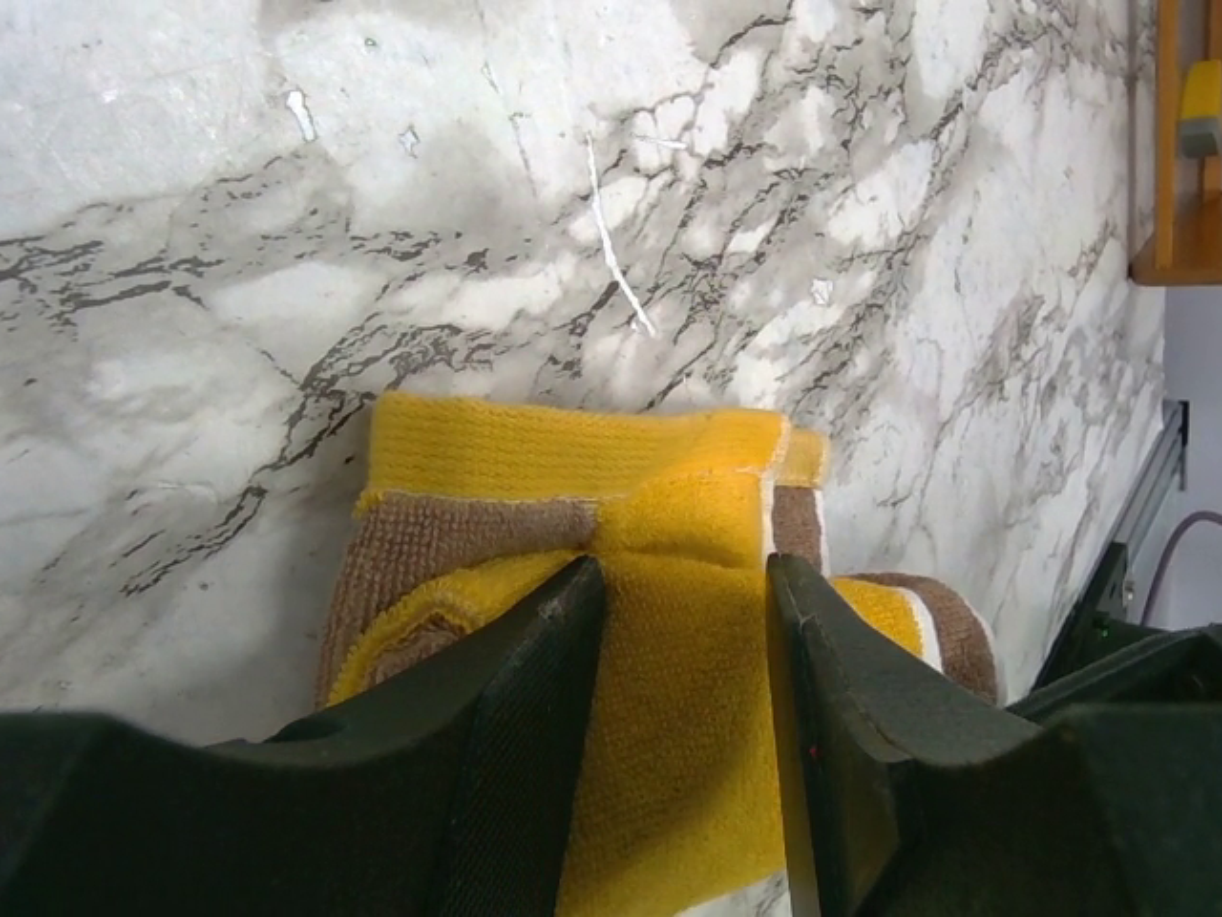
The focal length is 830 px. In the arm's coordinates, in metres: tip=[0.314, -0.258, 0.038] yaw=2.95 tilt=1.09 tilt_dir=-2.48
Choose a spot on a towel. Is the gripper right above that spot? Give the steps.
Towel: pixel (512, 488)
Where the gripper would land: (679, 571)
Error right in the image ≈ -0.025 m
Error up in the image ≈ 0.017 m
Image right, in the arm's axes = (cos(yaw), sin(yaw)) = (cos(2.95), sin(2.95)) = (-0.982, 0.190)
Image up, in the arm's axes = (-sin(yaw), cos(yaw)) = (-0.190, -0.982)
Move = error right * image right + error up * image up = -0.025 * (-0.982, 0.190) + 0.017 * (-0.190, -0.982) = (0.021, -0.021) m
Target = tip + move = (0.314, -0.258) + (0.021, -0.021) = (0.335, -0.279) m
Length of the move = sqrt(0.021^2 + (-0.021)^2) = 0.030 m
Lined up (within 0.02 m)? 0.030 >= 0.02, so no
